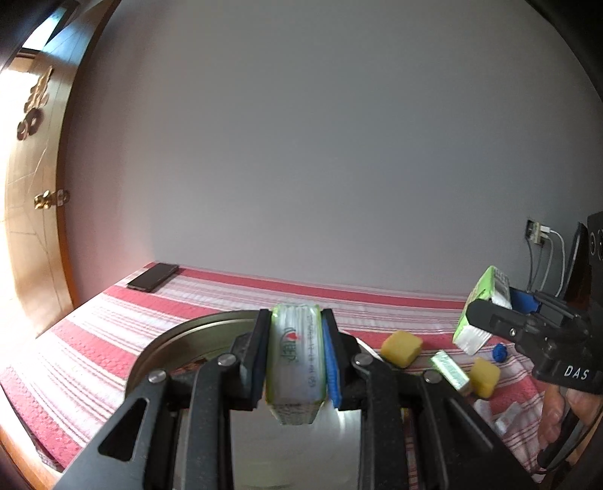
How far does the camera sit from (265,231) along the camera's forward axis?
0.539 meters

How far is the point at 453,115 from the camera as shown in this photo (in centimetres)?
41.7

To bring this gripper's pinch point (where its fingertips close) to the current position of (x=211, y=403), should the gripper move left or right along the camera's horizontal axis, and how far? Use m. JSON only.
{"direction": "left", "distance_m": 0.025}

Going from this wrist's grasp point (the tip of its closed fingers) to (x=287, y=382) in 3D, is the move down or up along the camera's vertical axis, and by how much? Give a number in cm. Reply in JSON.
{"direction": "down", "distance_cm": 1.8}

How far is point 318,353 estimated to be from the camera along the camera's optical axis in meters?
0.096

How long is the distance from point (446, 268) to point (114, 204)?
3.279 feet

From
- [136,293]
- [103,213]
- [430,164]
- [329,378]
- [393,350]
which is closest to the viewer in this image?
[329,378]

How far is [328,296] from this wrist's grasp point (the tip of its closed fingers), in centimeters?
37.6

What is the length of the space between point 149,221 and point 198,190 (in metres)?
0.180

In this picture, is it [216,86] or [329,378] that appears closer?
[329,378]

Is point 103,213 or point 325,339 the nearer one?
point 325,339

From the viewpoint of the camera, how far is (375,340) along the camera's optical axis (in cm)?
34.8

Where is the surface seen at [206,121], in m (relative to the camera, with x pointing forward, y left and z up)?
(0.464, 0.217, 0.333)

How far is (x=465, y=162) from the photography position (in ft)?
1.492

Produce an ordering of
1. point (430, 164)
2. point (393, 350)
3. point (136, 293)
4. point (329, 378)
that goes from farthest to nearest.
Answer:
1. point (430, 164)
2. point (136, 293)
3. point (393, 350)
4. point (329, 378)

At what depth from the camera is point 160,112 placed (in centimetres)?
45.5

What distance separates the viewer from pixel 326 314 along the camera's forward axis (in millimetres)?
111

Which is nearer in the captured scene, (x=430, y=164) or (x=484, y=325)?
(x=484, y=325)

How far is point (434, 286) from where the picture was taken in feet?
1.844

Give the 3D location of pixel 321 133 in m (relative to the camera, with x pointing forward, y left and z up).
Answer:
(0.465, -0.060, 0.281)

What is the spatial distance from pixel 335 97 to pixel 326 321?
0.525 metres

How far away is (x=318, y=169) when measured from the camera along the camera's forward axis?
1.609 feet

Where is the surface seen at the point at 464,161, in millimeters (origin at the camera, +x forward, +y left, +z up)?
(454, -455, 260)

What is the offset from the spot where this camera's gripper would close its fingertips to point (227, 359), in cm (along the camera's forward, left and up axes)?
(-5.2, 2.5, -0.3)

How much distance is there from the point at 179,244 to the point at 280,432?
20.59 inches

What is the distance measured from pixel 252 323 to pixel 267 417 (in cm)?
12.7

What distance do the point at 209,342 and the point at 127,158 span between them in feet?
1.950
